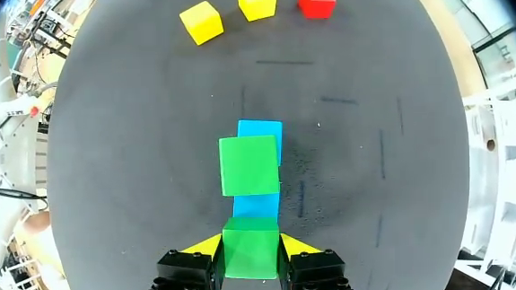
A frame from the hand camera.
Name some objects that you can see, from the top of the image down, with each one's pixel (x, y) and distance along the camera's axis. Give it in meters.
1. yellow cube: [203, 22]; 0.128 m
2. blue cube: [246, 127]; 0.124 m
3. blue cube: [253, 206]; 0.124 m
4. yellow cube: [292, 246]; 0.086 m

